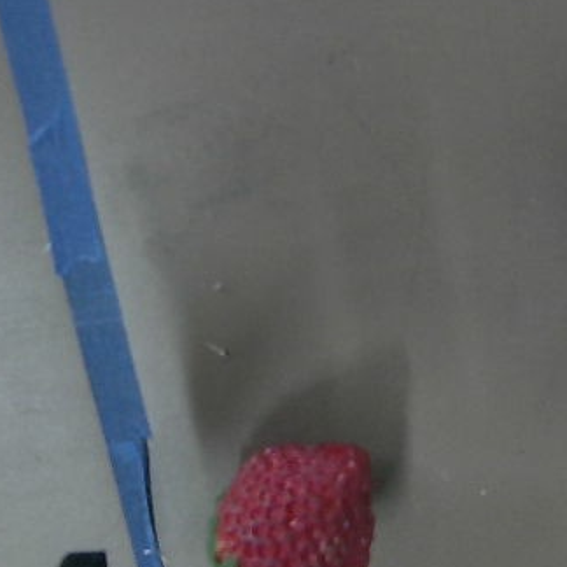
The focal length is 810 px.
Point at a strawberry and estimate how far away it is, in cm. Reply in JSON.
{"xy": [293, 529], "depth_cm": 15.0}
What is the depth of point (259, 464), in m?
0.160
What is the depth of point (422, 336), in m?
0.168
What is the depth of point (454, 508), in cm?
17.9
